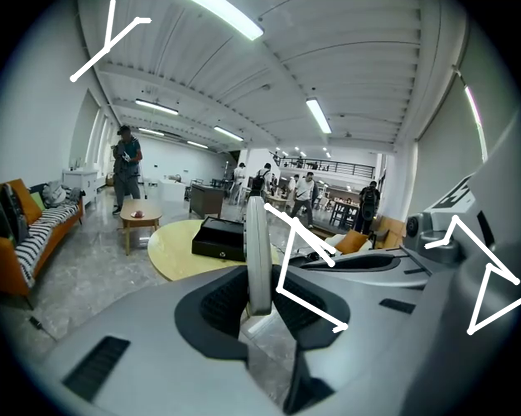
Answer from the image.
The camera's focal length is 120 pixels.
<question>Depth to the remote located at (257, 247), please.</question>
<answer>0.1 metres</answer>
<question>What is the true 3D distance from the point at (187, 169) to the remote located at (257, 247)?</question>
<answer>6.2 metres</answer>
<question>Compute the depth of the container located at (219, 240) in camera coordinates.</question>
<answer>0.6 metres</answer>
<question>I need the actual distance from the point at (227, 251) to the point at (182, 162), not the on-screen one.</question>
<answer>6.0 metres</answer>
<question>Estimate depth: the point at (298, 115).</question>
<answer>2.8 metres</answer>
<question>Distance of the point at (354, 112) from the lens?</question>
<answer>2.0 metres</answer>
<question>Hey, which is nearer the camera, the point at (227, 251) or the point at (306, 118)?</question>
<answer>the point at (227, 251)</answer>
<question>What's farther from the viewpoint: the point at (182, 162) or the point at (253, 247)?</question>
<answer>the point at (182, 162)</answer>
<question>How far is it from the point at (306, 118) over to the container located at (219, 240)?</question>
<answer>3.8 metres</answer>
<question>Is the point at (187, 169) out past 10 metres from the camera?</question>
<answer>nope</answer>
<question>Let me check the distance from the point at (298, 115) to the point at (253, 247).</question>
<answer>3.9 metres</answer>
